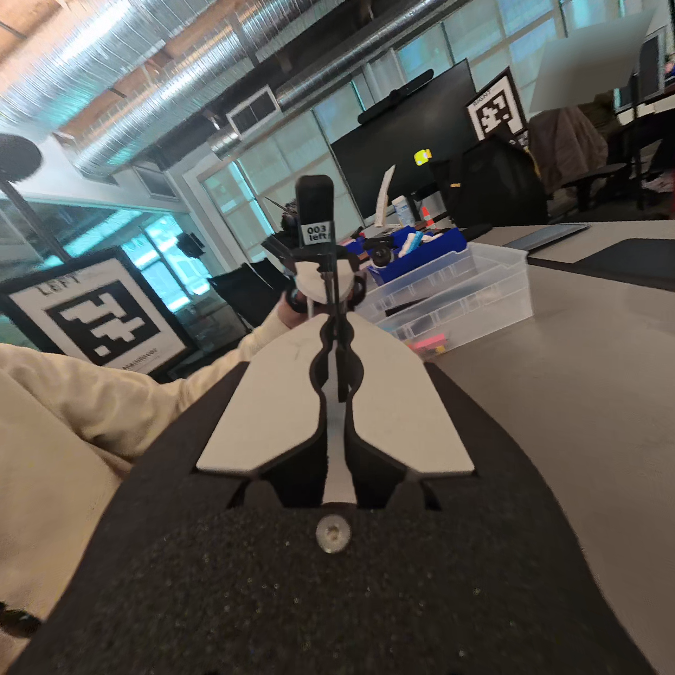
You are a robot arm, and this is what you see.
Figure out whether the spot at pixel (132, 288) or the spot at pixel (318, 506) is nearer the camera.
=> The spot at pixel (318, 506)
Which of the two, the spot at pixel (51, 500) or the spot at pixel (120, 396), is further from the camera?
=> The spot at pixel (120, 396)
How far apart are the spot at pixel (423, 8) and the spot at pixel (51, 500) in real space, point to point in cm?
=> Roughly 550 centimetres
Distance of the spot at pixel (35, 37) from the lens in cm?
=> Roughly 199 centimetres
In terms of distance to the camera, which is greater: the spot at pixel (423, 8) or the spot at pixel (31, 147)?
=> The spot at pixel (423, 8)
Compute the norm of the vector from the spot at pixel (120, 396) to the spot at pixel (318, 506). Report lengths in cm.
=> Roughly 36 centimetres
